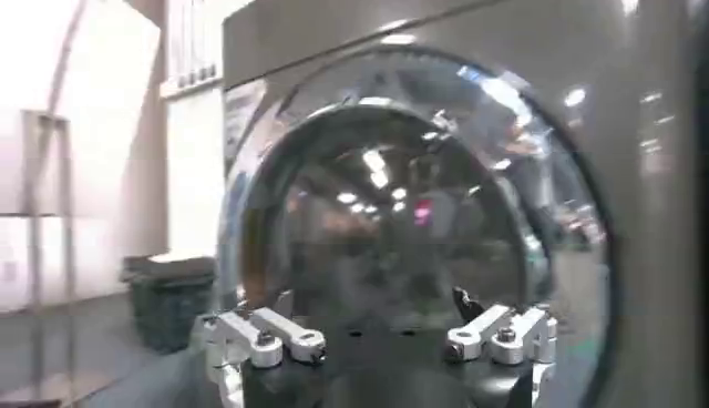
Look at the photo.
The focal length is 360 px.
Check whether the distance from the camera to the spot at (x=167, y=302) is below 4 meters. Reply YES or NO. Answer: YES.
